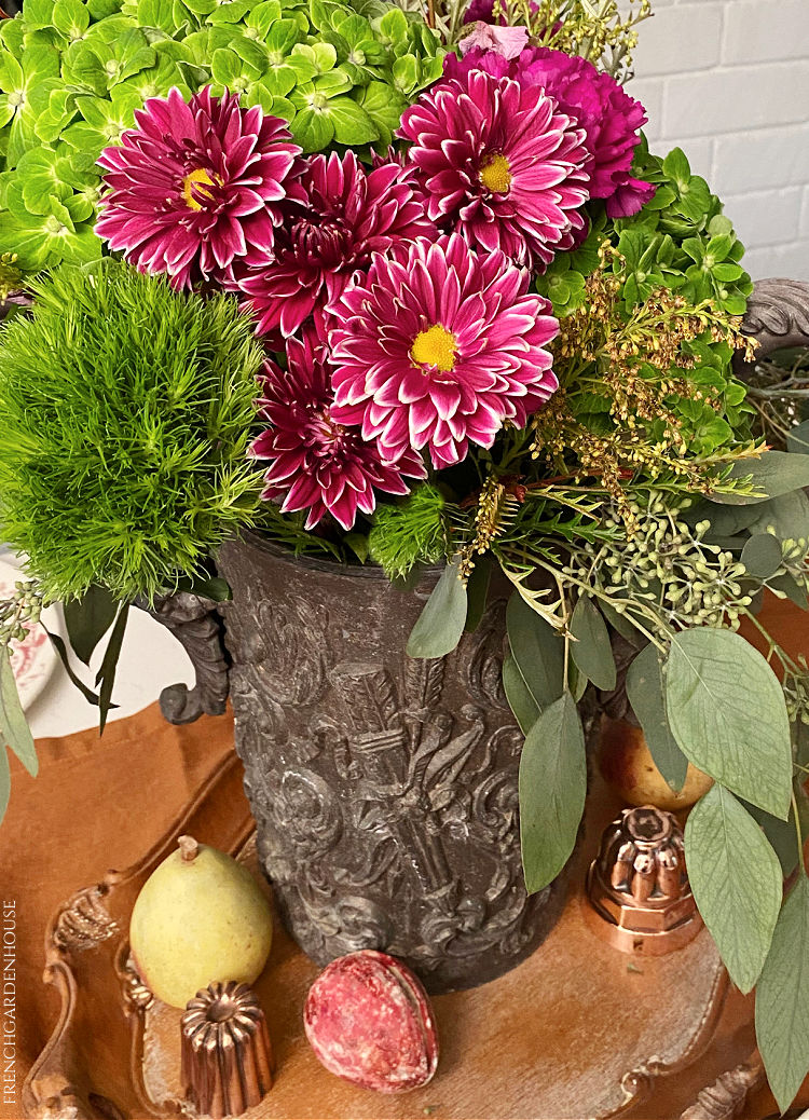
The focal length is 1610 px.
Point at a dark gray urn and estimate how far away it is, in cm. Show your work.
Pixel: (378, 770)
Edges: (252, 535), (478, 982)
Span in pixels = √((478 − 252)² + (982 − 535)²) = 501 px
Actual span ≈ 21.6 cm
Depth = focal length × actual span / span in pixels = 1610 × 21.6 / 501 = 69.4 cm
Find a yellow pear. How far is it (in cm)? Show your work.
Pixel: (200, 924)
Edges: (173, 1005), (223, 852)
Span in pixels = √((223 − 173)² + (1005 − 852)²) = 161 px
Actual span ≈ 7.3 cm
Depth = focal length × actual span / span in pixels = 1610 × 7.3 / 161 = 73.0 cm
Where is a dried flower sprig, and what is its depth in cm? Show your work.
Pixel: (630, 386)
Edges: (626, 526), (655, 290)
Span in pixels = √((655 − 626)² + (526 − 290)²) = 238 px
Actual span ≈ 8.4 cm
Depth = focal length × actual span / span in pixels = 1610 × 8.4 / 238 = 56.8 cm
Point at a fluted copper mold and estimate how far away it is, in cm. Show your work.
Pixel: (642, 885)
Edges: (635, 808), (648, 955)
Span in pixels = √((648 − 635)² + (955 − 808)²) = 148 px
Actual span ≈ 7.1 cm
Depth = focal length × actual span / span in pixels = 1610 × 7.1 / 148 = 77.2 cm
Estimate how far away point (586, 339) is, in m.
0.574
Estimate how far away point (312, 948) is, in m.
0.777
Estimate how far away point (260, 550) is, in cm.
62.7
